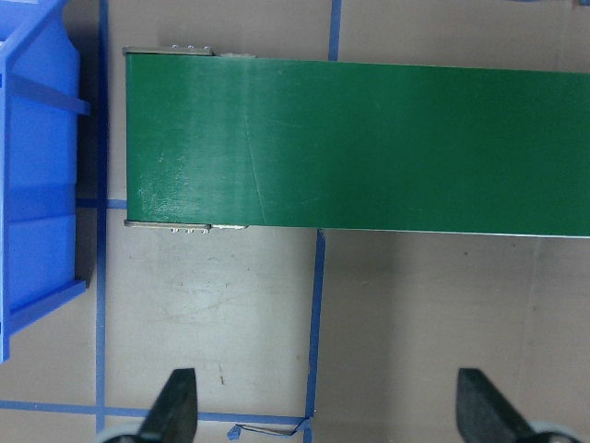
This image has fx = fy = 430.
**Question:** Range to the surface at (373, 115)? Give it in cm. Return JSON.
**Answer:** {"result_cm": 38.8}

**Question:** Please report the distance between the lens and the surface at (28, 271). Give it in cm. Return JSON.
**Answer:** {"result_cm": 37.5}

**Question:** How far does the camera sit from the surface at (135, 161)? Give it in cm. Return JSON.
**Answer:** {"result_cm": 38.8}

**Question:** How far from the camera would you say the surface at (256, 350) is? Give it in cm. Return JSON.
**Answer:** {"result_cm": 48.2}

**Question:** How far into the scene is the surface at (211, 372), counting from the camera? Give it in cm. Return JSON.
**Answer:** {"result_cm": 48.4}

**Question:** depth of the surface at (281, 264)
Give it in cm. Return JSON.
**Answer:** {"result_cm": 47.1}

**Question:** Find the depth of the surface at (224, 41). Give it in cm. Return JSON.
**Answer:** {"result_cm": 44.4}

